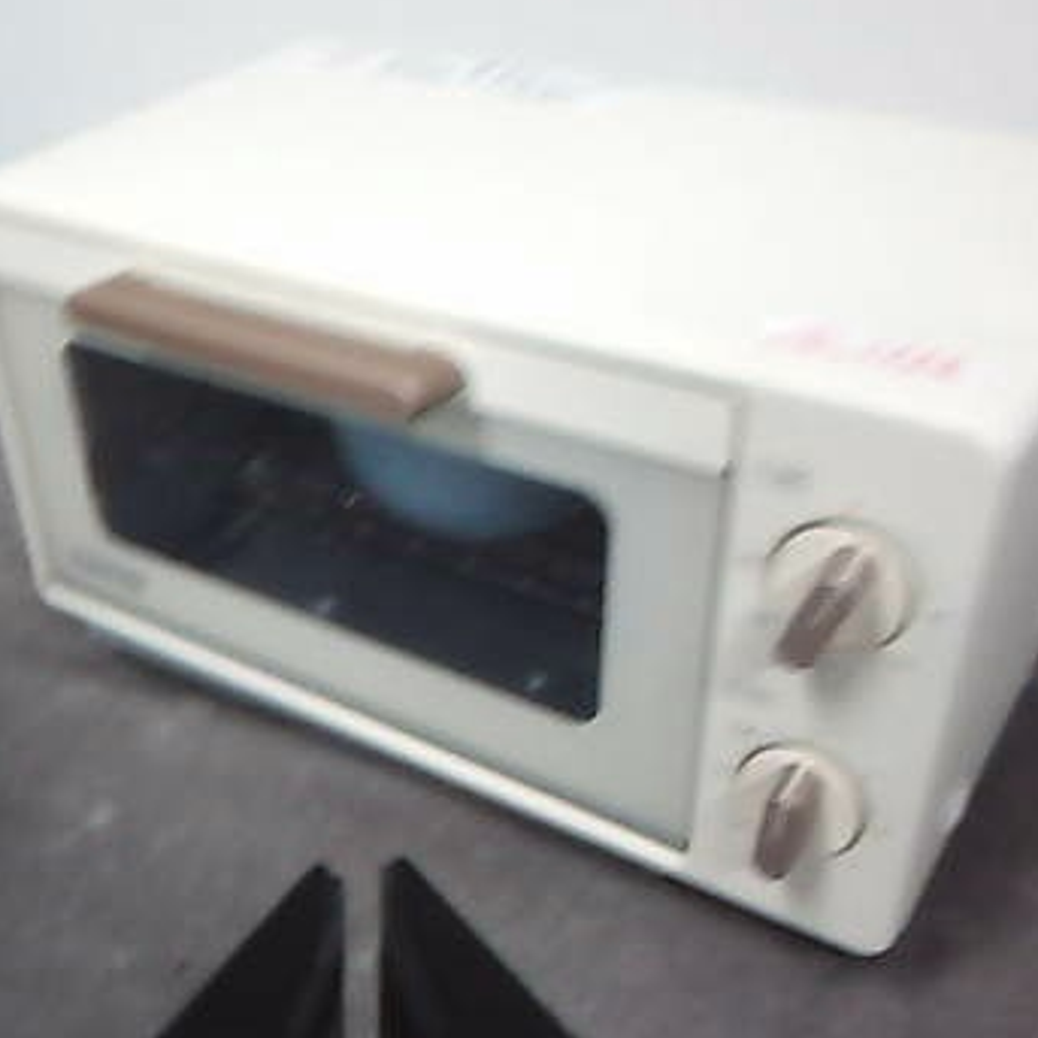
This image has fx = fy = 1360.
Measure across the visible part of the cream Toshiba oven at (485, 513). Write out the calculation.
True size ≈ 27.0 cm
Edge pixels: (422, 766), (594, 88)
Size in the image = √((594 - 422)² + (766 - 88)²) = 699 px
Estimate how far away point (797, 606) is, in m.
0.356
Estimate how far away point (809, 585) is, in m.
0.351
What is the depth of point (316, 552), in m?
0.477
